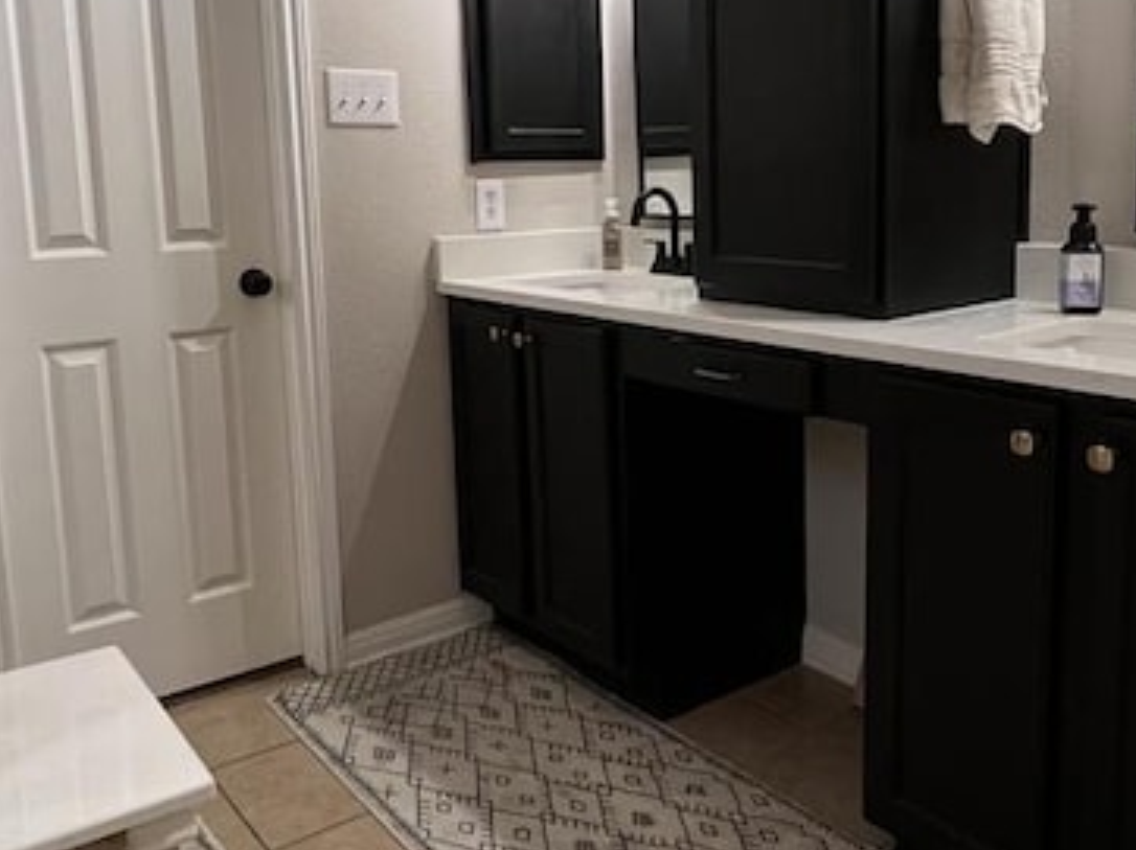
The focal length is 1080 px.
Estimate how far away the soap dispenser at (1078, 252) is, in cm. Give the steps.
Endpoints: (1081, 203), (1081, 315)
Real span ≈ 19.3 cm
Span in pixels = 315 − 203 = 112 px
Distance = focal length × real span / span in pixels = 1080 × 19.3 / 112 = 186.1 cm
